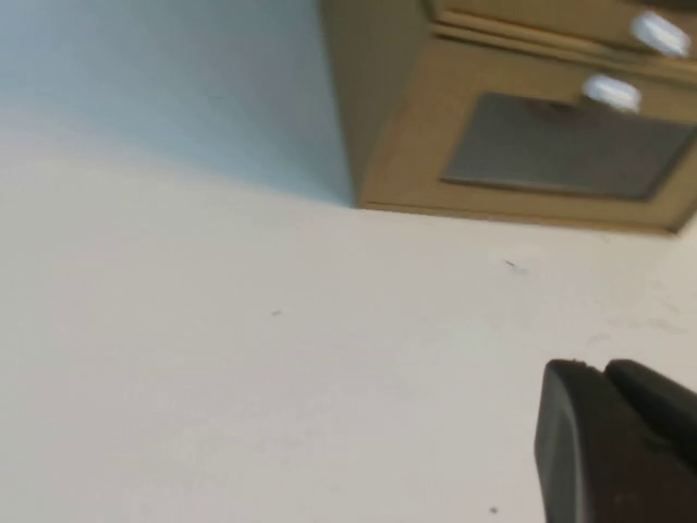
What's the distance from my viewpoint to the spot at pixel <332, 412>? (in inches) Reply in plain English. Maybe 13.6 inches.
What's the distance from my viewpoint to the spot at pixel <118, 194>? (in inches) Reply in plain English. Maybe 16.1 inches.
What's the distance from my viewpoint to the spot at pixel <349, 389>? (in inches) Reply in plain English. Maybe 14.1 inches.
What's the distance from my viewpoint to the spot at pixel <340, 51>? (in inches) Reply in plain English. Maybe 21.4 inches.
